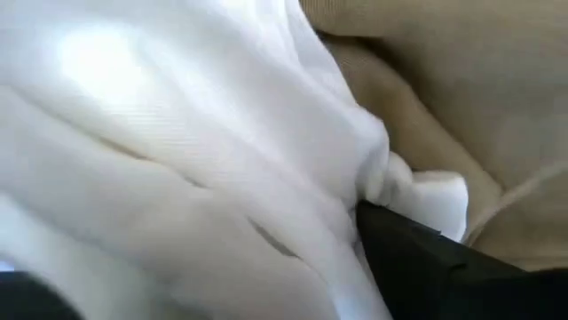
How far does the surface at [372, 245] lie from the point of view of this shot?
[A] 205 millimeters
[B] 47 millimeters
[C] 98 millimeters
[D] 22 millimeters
C
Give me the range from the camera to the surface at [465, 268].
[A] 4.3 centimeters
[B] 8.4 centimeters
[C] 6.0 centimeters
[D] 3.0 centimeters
C
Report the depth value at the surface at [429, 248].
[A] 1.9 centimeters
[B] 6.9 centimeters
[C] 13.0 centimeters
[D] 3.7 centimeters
B
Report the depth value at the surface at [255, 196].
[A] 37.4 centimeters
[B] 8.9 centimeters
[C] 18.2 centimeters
B
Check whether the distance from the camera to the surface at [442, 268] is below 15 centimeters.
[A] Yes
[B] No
A
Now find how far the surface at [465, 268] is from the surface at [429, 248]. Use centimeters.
1.0 centimeters.
